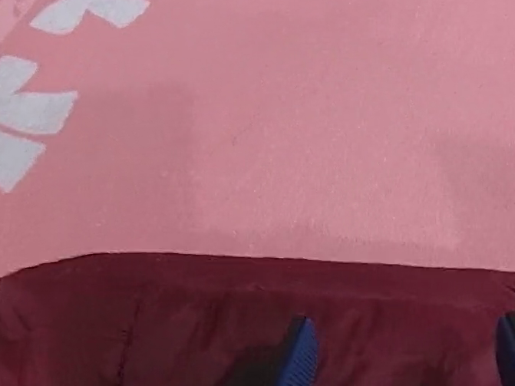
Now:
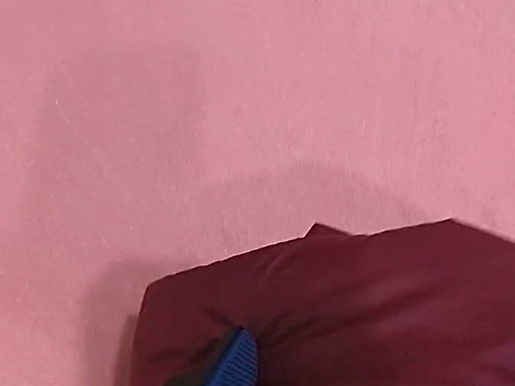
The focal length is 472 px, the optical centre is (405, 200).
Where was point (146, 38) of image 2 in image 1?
[436, 100]
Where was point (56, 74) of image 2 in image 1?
[366, 134]
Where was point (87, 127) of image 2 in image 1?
[429, 184]
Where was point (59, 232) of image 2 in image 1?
hidden
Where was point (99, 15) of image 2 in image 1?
[375, 75]
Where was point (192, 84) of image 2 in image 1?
[496, 143]
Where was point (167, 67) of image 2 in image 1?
[468, 127]
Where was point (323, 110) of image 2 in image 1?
out of view
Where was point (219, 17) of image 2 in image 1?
[484, 80]
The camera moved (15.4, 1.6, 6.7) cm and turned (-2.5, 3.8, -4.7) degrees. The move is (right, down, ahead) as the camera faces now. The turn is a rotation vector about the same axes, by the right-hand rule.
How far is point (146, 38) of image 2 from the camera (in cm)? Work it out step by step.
In image 1: (436, 100)
Lens distortion: too large to triangulate
Depth by eye ≈ 22.9 cm
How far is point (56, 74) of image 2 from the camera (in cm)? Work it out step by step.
In image 1: (366, 134)
Lens distortion: too large to triangulate
Depth by eye ≈ 19.8 cm
